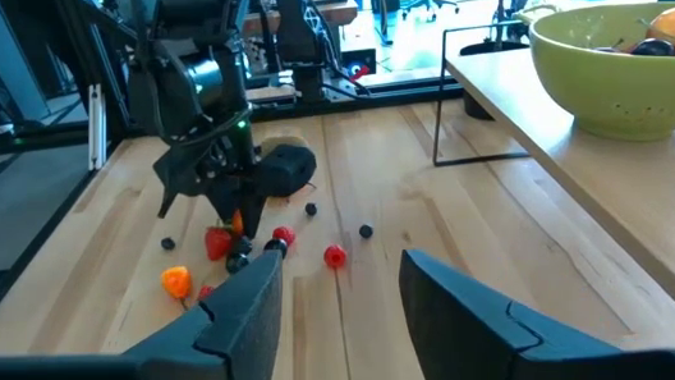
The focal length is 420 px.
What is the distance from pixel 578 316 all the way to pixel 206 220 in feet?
1.333

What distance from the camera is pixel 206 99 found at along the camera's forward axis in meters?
0.345

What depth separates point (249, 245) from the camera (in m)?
0.446

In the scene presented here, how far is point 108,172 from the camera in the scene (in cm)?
64.9

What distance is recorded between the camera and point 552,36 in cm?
34.0

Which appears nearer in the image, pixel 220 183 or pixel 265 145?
pixel 220 183

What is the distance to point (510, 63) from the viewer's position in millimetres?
468

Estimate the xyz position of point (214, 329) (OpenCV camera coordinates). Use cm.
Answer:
(-1.9, 2.2, 6.3)

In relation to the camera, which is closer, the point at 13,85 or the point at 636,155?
the point at 636,155

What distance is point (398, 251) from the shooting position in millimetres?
443

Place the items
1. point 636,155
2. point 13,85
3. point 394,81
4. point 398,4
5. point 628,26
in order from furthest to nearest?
point 398,4 → point 13,85 → point 394,81 → point 628,26 → point 636,155

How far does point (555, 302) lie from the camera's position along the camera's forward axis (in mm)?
372

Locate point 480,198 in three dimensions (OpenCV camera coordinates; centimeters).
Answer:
(17.1, 1.1, 51.0)

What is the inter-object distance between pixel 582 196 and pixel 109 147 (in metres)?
0.735

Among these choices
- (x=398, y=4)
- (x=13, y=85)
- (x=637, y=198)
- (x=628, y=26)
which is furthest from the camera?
(x=398, y=4)

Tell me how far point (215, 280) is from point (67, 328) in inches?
5.79

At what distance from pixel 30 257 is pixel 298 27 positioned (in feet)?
1.632

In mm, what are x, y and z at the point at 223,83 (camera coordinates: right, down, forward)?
(-104, -96, 374)

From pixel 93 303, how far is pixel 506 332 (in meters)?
0.450

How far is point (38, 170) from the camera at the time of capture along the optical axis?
0.692m

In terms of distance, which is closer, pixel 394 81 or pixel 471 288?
pixel 471 288

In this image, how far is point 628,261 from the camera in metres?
0.407

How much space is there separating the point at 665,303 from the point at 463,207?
7.95 inches
